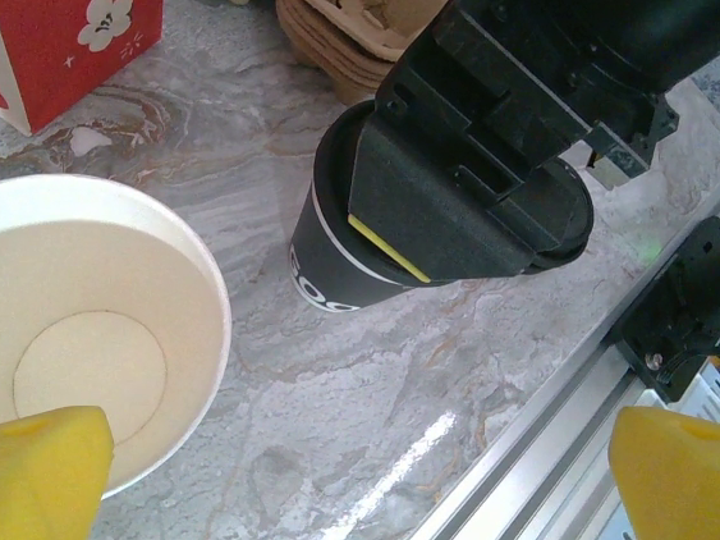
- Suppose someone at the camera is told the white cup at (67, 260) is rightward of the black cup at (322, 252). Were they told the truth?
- No.
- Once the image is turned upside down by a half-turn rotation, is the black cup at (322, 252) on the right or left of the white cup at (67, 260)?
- Left.
